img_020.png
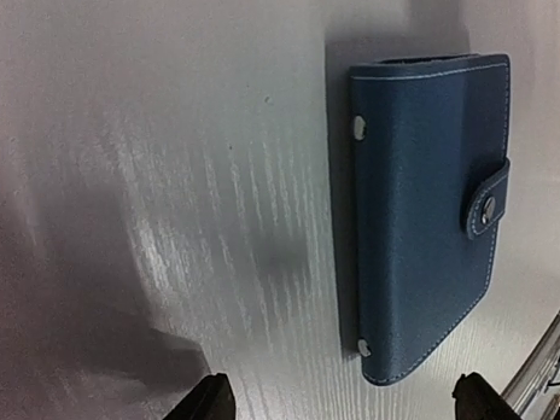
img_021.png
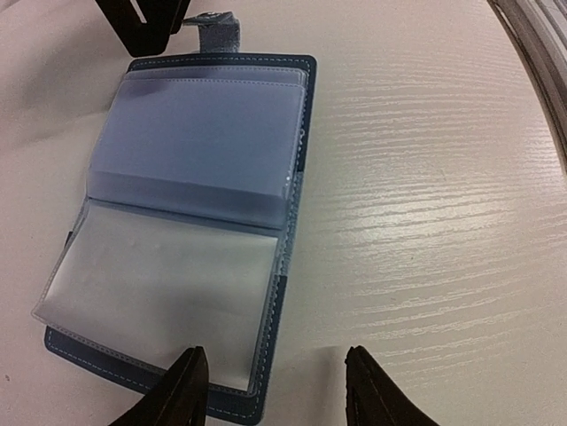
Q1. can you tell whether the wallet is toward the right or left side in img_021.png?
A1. left

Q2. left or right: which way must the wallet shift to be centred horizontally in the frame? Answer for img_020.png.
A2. left

